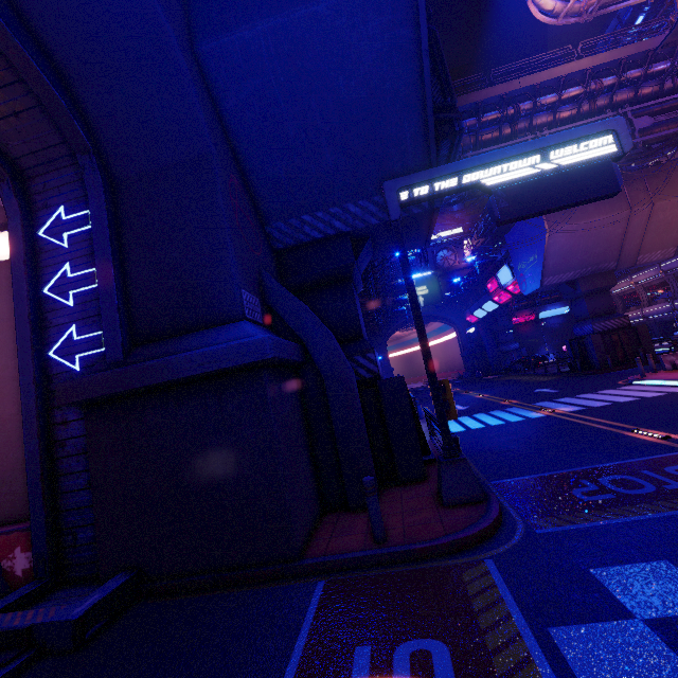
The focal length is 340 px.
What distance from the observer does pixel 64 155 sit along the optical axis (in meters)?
7.68

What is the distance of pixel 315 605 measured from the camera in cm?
484

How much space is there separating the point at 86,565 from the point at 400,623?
650 cm

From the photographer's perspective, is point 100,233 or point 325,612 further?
point 100,233

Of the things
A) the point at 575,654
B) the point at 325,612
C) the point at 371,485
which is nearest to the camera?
the point at 575,654

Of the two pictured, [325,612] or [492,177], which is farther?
[492,177]

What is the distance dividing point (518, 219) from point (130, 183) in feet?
28.9

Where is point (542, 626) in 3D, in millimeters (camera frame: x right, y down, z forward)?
(2208, 3114, 3670)

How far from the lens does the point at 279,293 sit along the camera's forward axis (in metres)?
8.38

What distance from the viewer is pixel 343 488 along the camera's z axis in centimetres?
790

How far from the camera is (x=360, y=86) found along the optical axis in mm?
7980

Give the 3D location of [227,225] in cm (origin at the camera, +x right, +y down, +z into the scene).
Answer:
(-238, -243, 722)

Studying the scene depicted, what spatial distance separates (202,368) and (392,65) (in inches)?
311

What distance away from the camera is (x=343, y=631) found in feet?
13.8

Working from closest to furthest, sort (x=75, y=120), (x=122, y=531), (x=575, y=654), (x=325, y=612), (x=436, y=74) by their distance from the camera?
(x=575, y=654) < (x=325, y=612) < (x=122, y=531) < (x=75, y=120) < (x=436, y=74)

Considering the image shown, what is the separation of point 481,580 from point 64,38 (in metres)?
11.8

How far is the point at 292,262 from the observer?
34.1 ft

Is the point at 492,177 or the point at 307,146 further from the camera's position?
the point at 307,146

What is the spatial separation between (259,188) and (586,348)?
29303mm

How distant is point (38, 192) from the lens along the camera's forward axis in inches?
311

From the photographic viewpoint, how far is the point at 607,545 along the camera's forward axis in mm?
4840

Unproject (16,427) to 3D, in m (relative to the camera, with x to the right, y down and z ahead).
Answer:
(-7.62, 2.09, 8.01)

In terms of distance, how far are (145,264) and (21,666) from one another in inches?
266
